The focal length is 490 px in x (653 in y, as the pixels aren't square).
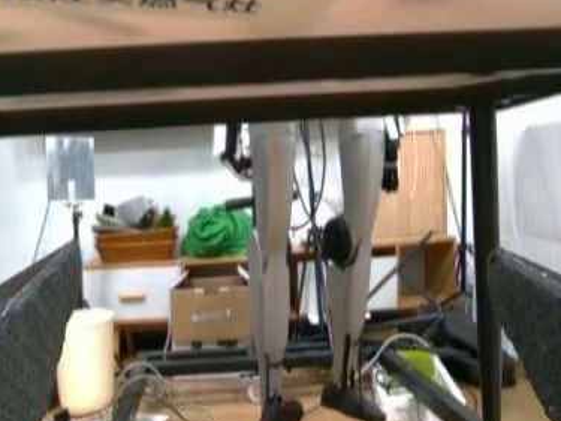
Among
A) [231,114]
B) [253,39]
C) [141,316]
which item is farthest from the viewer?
[141,316]

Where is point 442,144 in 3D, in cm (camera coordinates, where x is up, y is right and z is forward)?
(23.1, 77.0, 243.8)

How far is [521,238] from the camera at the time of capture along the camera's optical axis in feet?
6.281

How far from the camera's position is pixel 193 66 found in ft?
1.947

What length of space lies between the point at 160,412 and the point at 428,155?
1539 mm

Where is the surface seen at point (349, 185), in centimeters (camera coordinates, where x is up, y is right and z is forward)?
(4.2, 16.0, 117.9)

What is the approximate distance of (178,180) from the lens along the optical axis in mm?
2518

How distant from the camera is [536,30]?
649mm

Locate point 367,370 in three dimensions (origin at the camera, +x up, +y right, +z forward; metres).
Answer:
(-0.462, 0.327, 1.865)

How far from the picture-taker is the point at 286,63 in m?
0.609

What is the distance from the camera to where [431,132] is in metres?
2.427

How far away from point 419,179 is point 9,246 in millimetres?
2110

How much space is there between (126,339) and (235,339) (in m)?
0.608

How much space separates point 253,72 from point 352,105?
0.433m

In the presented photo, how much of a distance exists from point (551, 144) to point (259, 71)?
1.491 metres

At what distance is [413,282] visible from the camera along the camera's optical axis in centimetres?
244.4

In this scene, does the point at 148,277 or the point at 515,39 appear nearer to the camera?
the point at 515,39

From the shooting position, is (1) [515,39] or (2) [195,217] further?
(2) [195,217]

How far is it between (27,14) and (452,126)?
7.629 feet

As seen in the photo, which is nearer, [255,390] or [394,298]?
[255,390]

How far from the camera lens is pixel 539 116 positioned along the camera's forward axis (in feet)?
5.908

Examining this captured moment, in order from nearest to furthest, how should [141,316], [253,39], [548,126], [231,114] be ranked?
[253,39], [231,114], [548,126], [141,316]

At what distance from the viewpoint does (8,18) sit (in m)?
0.434
